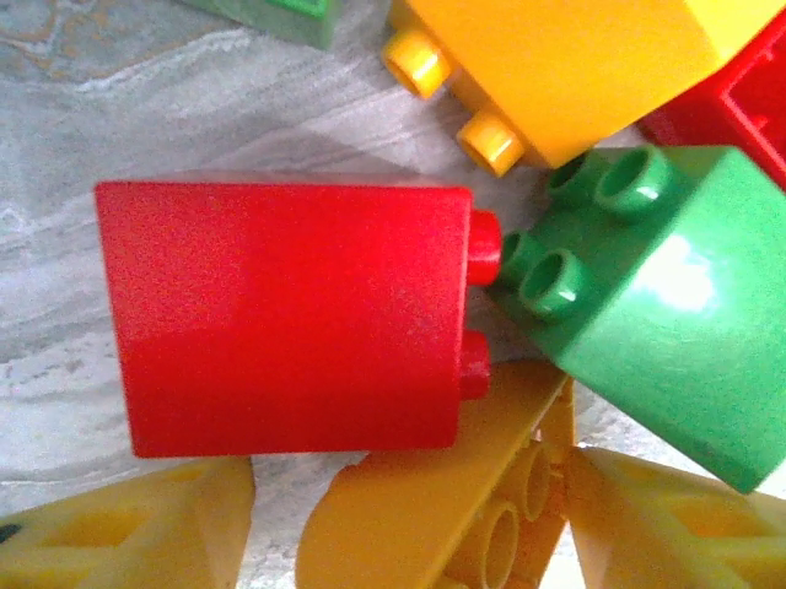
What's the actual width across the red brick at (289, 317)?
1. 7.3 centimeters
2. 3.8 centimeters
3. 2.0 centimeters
2
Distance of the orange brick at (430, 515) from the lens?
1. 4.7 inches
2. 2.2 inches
2
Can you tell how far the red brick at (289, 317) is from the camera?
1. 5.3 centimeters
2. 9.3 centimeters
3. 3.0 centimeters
1
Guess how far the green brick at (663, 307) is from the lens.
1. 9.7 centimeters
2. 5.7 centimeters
2
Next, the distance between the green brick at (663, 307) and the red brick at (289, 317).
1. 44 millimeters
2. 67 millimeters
1
